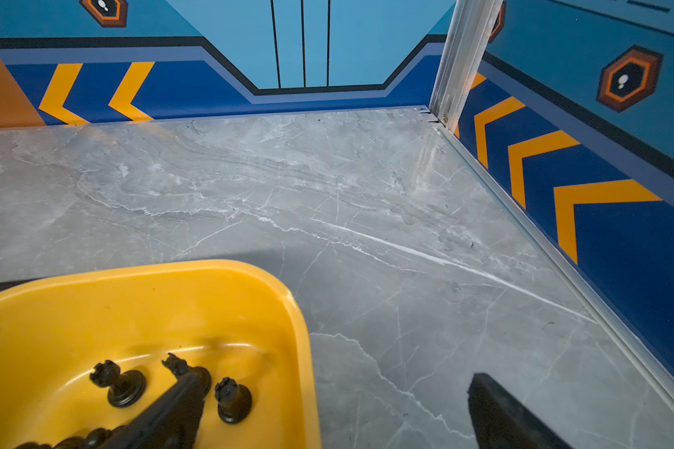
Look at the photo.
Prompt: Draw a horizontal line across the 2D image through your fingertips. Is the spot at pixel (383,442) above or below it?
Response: below

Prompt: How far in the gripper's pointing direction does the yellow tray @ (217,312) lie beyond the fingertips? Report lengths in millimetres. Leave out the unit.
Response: 60

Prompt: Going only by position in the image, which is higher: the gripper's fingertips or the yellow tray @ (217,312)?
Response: the yellow tray @ (217,312)

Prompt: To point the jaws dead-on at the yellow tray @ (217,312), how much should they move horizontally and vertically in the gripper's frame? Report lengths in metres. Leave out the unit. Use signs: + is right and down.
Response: -0.065, 0.023

